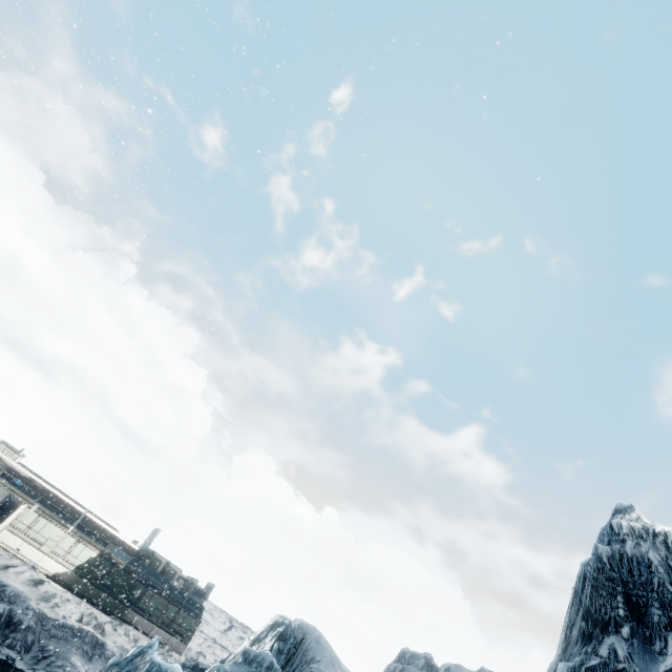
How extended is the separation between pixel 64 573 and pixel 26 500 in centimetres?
672

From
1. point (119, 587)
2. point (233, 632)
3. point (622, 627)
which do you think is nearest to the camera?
point (622, 627)

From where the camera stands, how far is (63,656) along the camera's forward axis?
14.6 m

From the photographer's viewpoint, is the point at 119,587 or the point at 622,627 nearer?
the point at 622,627

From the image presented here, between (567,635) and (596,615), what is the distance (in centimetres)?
267

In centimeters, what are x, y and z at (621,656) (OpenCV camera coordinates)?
(1176, 1323, 1386)

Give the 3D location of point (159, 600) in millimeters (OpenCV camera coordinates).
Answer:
(-15673, 23394, 29766)

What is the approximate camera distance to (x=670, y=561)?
673 inches

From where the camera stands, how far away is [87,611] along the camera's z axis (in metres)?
25.7

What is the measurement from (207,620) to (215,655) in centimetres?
1141

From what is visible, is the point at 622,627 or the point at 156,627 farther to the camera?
the point at 156,627

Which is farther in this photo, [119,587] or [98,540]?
[98,540]

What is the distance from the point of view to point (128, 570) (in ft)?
97.1

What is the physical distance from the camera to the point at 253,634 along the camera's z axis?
8508 mm

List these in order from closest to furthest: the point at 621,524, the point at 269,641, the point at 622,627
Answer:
the point at 269,641 → the point at 622,627 → the point at 621,524

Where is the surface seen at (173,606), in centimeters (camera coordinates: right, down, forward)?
(-1457, 2429, 3019)

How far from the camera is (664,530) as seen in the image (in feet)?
60.8

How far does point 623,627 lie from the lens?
15.0 meters

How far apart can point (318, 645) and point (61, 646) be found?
15.7 meters

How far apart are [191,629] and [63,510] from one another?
51.4 feet

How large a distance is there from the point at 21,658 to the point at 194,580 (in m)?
22.4

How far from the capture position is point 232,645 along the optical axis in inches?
1692

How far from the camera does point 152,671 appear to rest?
8234 millimetres
